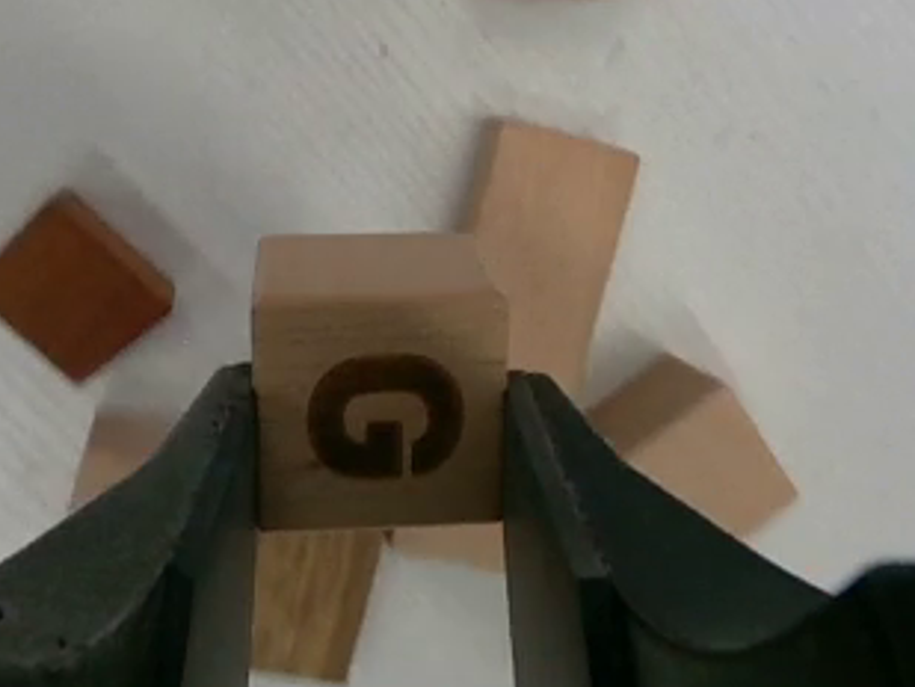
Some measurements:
Suppose the pale lettered cube at (380, 383) is rotated so it points at the dark reddish-brown block at (72, 285). Does it then point left or right in the camera's view? -> Left.
If a sideways scanning beam hits the pale lettered cube at (380, 383) after the dark reddish-brown block at (72, 285), is it travelling toward the right or left? -> Right.
